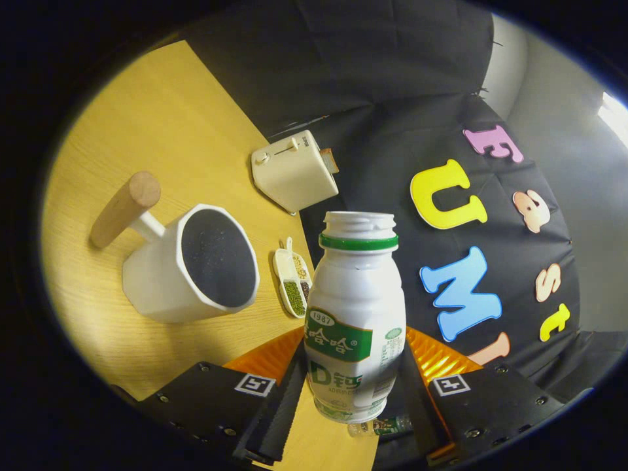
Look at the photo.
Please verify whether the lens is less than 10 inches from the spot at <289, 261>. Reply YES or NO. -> NO
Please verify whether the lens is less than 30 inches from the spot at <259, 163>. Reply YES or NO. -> YES
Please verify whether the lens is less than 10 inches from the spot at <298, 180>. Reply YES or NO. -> NO
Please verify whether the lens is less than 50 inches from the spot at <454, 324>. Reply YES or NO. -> YES
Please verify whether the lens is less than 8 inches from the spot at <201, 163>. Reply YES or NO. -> NO
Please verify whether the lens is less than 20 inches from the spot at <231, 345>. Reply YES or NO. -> YES
